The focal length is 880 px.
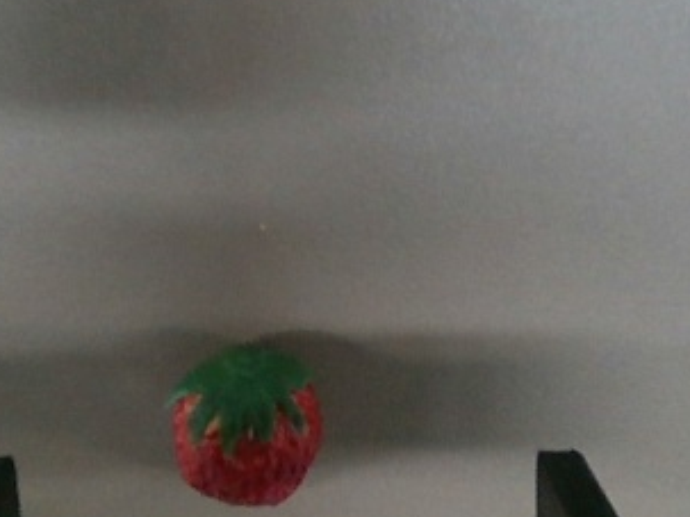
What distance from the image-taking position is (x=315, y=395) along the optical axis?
0.198 m

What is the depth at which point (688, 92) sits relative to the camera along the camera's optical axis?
0.181 m

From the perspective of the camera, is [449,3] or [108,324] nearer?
[449,3]

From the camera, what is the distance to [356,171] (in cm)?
18.5

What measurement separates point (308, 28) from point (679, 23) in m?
0.076

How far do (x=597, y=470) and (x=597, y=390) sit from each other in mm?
20

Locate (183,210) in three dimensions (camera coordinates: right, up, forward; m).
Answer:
(-0.034, 0.010, 0.187)

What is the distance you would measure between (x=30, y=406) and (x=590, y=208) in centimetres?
13.1

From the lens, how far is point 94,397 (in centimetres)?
20.1

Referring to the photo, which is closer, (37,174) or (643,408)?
(37,174)

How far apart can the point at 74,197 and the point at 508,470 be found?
0.116 metres

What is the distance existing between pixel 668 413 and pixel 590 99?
7.6 centimetres

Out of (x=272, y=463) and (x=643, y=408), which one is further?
(x=643, y=408)

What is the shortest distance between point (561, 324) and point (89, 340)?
0.341 ft

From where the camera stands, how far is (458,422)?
0.676 feet

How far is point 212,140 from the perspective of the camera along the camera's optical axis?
0.595ft

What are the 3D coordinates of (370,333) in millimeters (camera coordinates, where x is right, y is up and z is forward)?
(6, -16, 198)

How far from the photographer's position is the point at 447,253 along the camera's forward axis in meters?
0.192

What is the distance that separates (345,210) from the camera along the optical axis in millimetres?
188

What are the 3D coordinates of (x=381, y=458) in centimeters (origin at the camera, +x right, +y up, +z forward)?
(0.8, -4.5, 20.9)

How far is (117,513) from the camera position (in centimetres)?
21.1
